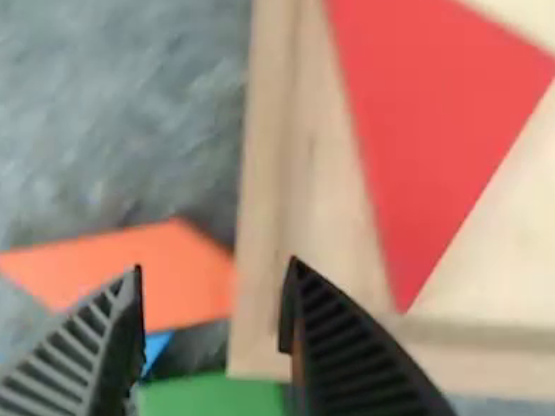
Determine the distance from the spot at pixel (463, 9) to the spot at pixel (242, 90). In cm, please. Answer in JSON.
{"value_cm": 5.7}

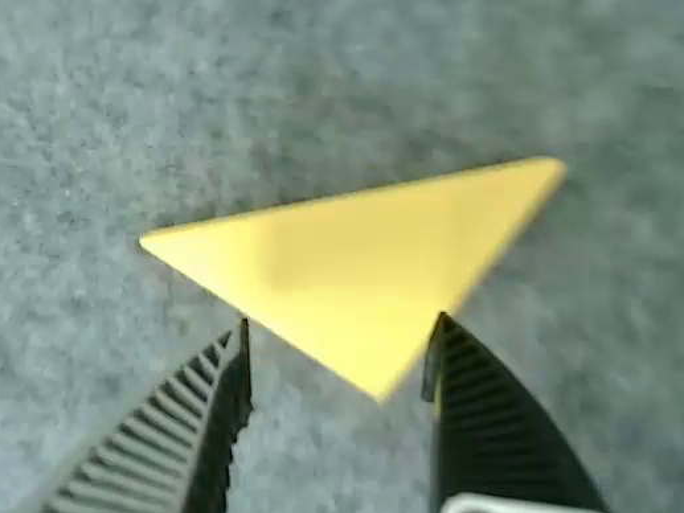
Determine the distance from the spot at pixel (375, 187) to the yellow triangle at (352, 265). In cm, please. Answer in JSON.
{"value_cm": 1.9}

